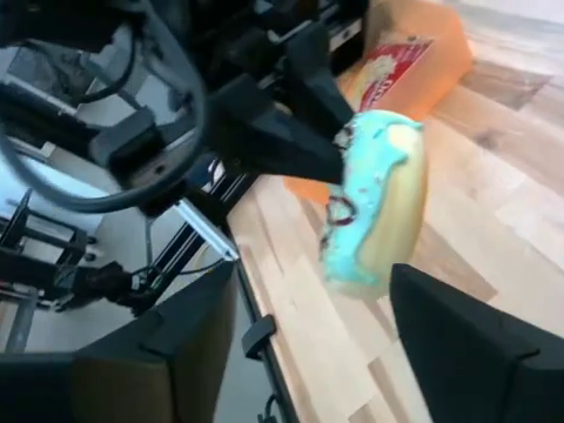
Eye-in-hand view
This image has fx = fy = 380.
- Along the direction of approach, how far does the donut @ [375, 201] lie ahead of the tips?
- 2.9 cm
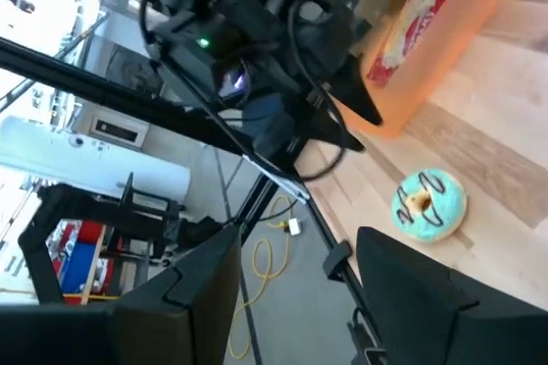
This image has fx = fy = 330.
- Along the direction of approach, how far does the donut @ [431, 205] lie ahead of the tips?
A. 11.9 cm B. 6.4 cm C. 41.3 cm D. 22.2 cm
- D
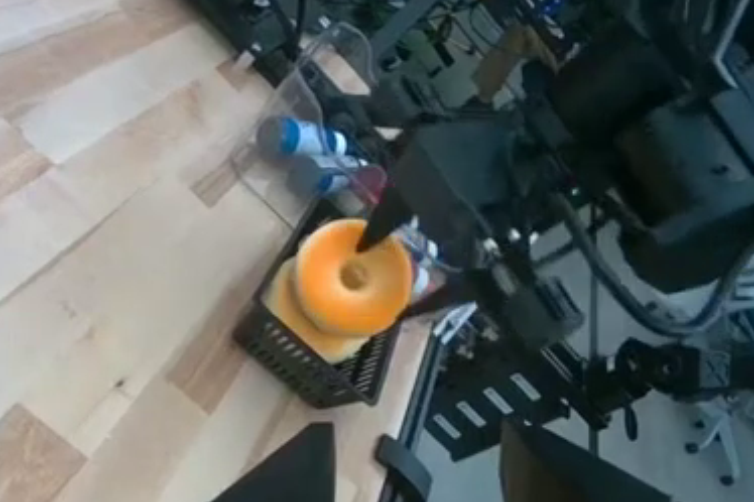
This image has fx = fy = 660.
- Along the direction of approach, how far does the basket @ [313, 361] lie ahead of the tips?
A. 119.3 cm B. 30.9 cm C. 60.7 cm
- B
